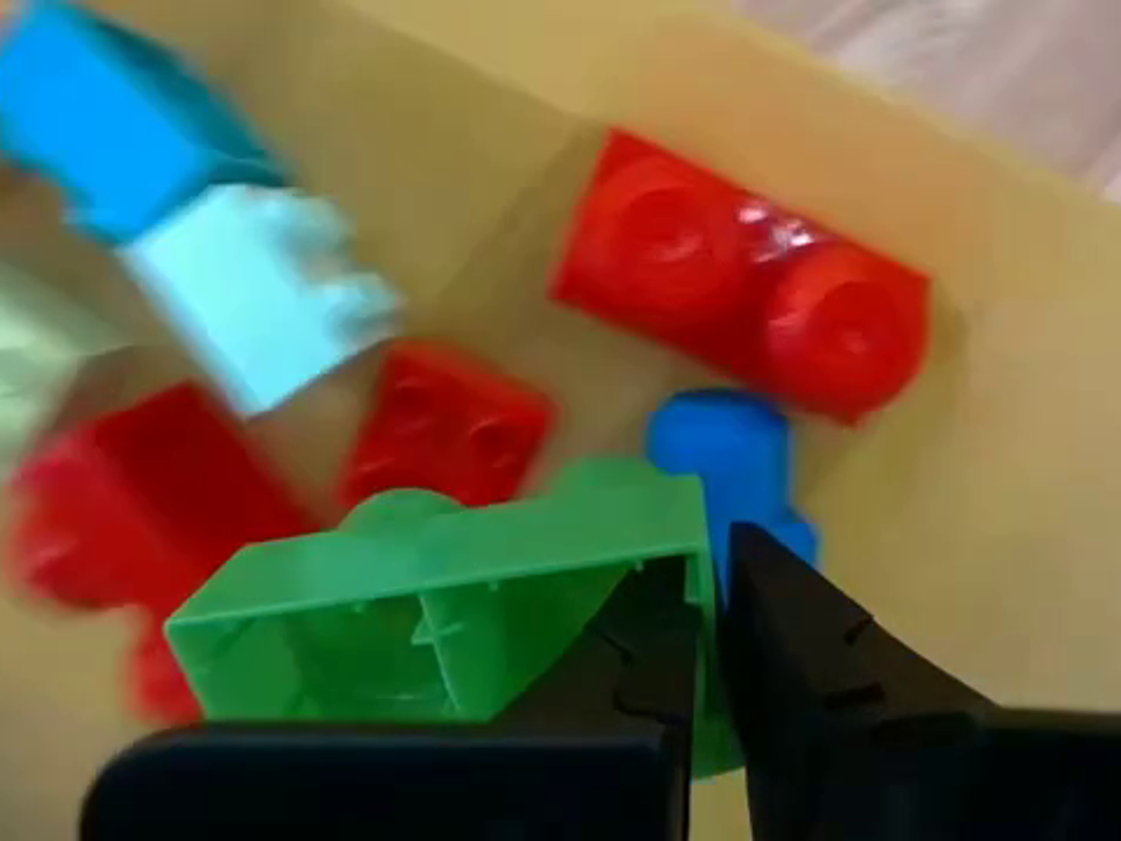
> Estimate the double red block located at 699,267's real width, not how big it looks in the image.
Around 0.027 m
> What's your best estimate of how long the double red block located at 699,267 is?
Around 0.058 m
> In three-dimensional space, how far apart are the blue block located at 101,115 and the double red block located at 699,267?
Around 0.093 m
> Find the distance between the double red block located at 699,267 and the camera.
Around 0.115 m
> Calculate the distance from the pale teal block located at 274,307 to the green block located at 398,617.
Around 0.055 m
